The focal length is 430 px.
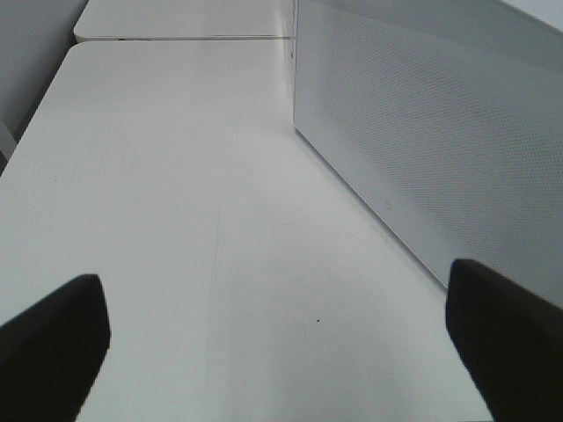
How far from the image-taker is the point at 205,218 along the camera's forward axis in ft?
1.505

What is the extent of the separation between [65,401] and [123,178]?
1.391ft

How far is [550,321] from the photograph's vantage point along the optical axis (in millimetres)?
85

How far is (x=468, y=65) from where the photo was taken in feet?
0.933

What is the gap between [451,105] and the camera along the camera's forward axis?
0.310 m

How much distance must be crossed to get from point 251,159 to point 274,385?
0.847 feet

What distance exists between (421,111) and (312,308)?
0.633ft

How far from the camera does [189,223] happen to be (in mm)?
455

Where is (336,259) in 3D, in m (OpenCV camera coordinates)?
(0.055, 0.066, 0.424)

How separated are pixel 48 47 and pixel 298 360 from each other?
1.948 feet

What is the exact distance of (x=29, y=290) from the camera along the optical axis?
0.404m

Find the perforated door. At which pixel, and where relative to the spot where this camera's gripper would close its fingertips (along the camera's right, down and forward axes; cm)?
(440, 149), offset (12.4, -6.4, 21.5)

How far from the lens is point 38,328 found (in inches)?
3.53

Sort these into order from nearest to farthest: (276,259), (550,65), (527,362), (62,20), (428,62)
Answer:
1. (527,362)
2. (550,65)
3. (428,62)
4. (276,259)
5. (62,20)

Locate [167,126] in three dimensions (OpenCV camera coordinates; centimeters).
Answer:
(-14.4, -8.4, 55.7)

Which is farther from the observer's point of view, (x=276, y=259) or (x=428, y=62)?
(x=276, y=259)

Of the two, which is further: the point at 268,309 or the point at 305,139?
the point at 305,139

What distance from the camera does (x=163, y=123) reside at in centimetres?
56.1
